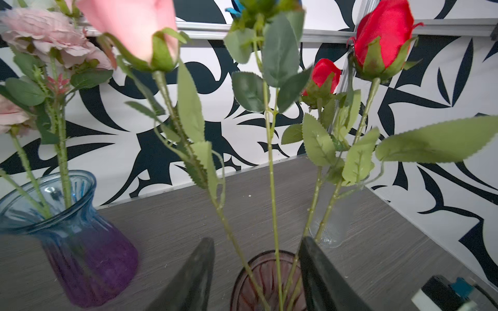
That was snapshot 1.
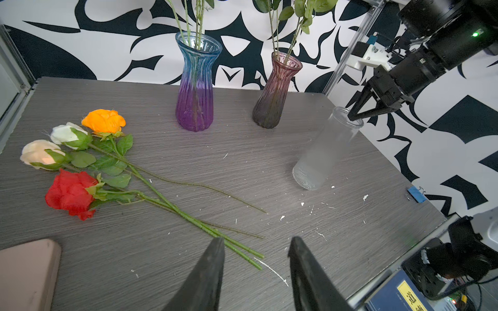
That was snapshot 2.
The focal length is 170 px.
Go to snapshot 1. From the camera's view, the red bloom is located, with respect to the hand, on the right.
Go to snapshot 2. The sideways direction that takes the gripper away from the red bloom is right.
